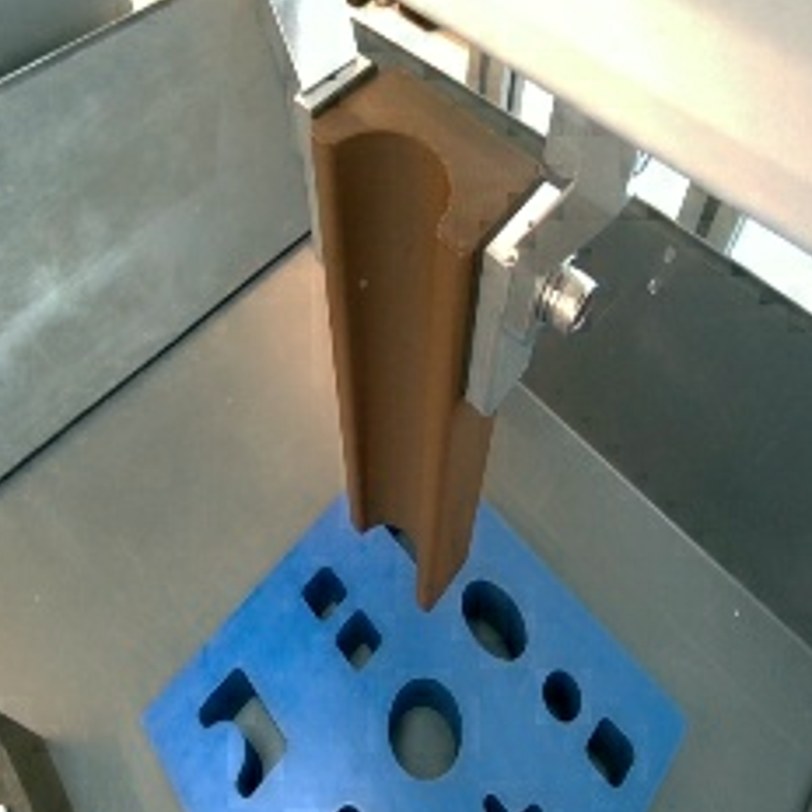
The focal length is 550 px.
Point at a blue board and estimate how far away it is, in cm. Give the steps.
Pixel: (330, 715)
Opposite edges: (169, 682), (652, 682)
Span in pixels = 652 − 169 = 483 px
Actual span ≈ 28.9 cm
Depth = focal length × actual span / span in pixels = 550 × 28.9 / 483 = 32.9 cm
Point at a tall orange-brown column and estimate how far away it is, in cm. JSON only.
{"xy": [411, 187], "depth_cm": 12.9}
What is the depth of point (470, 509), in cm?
19.0
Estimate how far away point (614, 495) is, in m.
0.434
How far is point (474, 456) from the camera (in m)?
0.164
